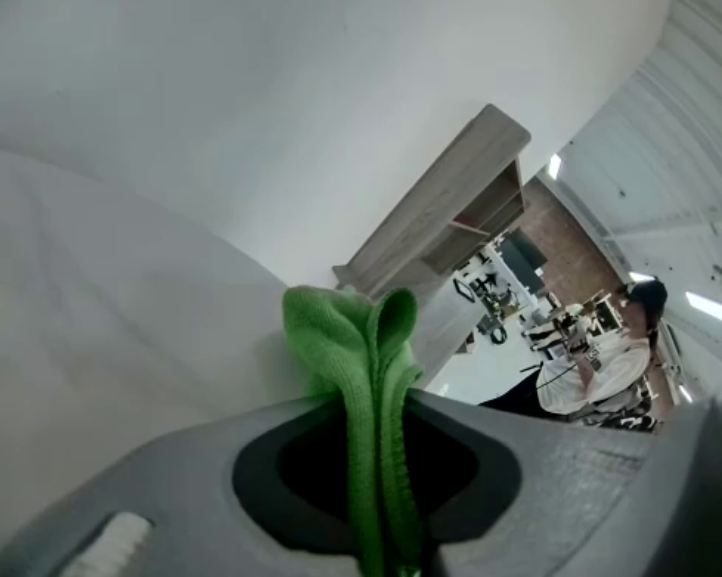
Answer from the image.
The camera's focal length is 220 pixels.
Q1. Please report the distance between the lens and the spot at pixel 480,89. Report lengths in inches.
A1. Roughly 12.8 inches.

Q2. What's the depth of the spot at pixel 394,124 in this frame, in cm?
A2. About 33.5 centimetres from the camera.

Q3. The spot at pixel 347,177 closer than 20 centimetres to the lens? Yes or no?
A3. no

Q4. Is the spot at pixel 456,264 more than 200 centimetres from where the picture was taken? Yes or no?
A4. no

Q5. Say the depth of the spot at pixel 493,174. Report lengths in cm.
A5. Roughly 40.6 centimetres.

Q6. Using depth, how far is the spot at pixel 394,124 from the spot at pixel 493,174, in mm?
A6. ~246 millimetres

